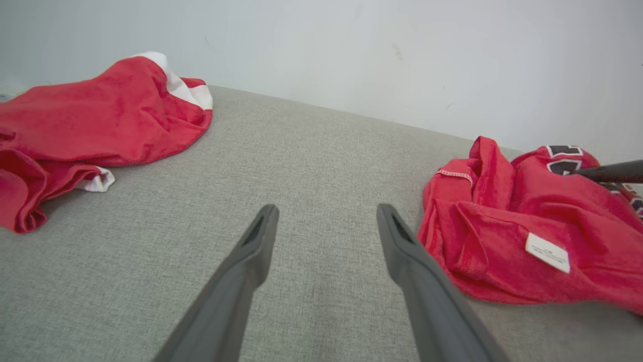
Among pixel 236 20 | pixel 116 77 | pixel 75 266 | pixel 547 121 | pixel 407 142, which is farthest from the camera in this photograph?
pixel 547 121

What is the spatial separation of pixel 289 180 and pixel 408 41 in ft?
1.504

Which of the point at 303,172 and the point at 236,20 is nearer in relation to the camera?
the point at 303,172

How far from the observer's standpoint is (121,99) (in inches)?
8.92

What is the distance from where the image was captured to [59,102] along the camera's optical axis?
0.210 meters

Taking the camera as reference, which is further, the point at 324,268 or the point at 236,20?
the point at 236,20

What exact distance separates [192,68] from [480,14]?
2.100ft

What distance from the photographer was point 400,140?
34.4 cm

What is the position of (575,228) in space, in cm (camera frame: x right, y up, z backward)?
(18.8, -4.1, -17.5)

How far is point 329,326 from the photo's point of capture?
0.485 ft

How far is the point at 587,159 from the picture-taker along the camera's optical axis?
0.765ft

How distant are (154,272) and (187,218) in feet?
0.138

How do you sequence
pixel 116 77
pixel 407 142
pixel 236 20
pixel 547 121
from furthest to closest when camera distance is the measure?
pixel 547 121
pixel 236 20
pixel 407 142
pixel 116 77

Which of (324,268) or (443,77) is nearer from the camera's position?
(324,268)

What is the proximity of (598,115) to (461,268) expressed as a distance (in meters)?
0.743

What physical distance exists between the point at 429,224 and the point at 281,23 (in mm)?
509

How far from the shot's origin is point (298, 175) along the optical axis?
240 mm

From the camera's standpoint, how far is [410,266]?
7.3 centimetres

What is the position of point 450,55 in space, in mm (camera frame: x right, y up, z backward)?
(282, 253, -532)

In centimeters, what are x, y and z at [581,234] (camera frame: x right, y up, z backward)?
(18.9, -4.4, -17.1)

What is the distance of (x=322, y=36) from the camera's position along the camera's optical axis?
0.530 m

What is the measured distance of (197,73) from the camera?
0.605 metres

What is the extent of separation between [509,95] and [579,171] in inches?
17.06
